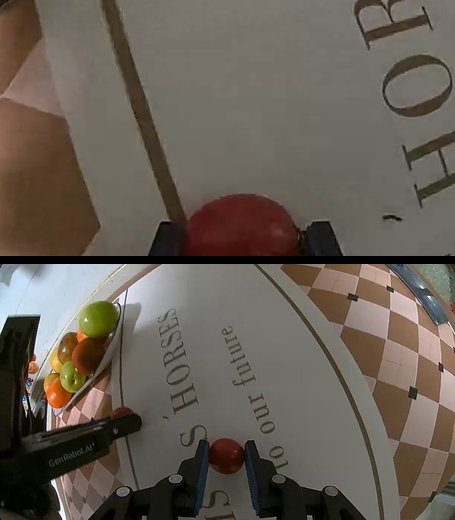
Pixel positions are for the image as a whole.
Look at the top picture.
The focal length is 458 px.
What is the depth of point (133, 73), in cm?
13.4
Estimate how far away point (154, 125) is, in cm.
13.3
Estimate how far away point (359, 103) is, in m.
0.14
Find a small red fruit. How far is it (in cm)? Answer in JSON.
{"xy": [241, 249], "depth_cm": 10.7}
